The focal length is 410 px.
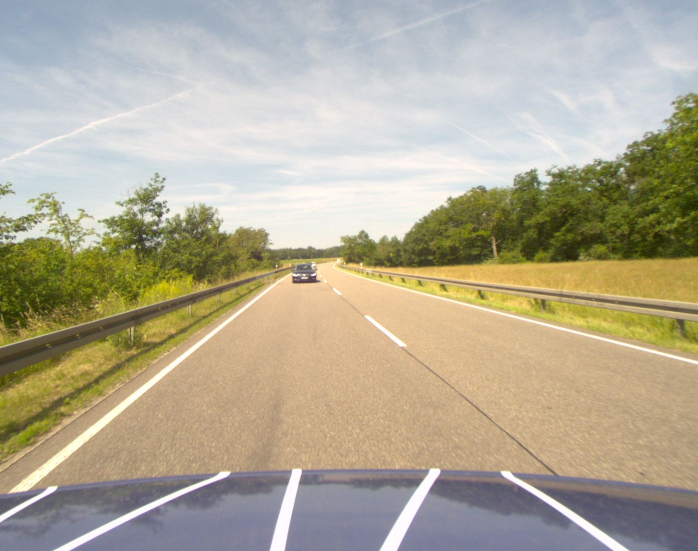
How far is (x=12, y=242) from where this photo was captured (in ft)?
32.5

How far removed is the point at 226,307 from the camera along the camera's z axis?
579 inches

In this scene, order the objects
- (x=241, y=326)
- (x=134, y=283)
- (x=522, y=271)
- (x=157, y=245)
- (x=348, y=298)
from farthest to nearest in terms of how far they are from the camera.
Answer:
(x=522, y=271)
(x=157, y=245)
(x=134, y=283)
(x=348, y=298)
(x=241, y=326)

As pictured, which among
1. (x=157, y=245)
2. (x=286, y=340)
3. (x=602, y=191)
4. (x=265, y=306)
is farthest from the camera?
(x=602, y=191)

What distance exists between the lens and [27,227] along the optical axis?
10.3 metres

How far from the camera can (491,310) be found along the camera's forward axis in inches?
534

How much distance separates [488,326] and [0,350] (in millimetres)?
10496

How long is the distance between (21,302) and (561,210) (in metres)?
86.6

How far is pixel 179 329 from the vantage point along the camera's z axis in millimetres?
9860

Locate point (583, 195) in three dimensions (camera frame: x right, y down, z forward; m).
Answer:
(39.50, -13.84, 76.02)

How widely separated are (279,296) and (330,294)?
2.52 meters

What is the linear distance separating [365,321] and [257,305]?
6071mm

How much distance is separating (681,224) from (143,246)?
77.9 ft

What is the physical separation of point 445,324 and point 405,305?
430 centimetres

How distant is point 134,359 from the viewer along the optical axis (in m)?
6.73

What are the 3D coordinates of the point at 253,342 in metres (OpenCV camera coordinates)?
(-2.10, 1.43, 8.54)

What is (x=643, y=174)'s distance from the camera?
70575mm

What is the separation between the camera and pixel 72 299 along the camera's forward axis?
492 inches

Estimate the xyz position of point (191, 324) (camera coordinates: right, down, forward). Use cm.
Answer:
(-437, 134, 1067)

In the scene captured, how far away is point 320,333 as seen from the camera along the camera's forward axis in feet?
30.8

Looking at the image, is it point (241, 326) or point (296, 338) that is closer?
point (296, 338)

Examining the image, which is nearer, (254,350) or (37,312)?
(254,350)

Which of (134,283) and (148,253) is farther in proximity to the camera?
(148,253)
